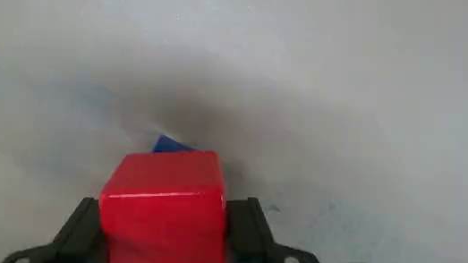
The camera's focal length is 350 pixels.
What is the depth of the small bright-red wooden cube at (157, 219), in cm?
12.0
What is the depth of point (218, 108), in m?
0.233
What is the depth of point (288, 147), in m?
0.235
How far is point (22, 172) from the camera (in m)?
0.240
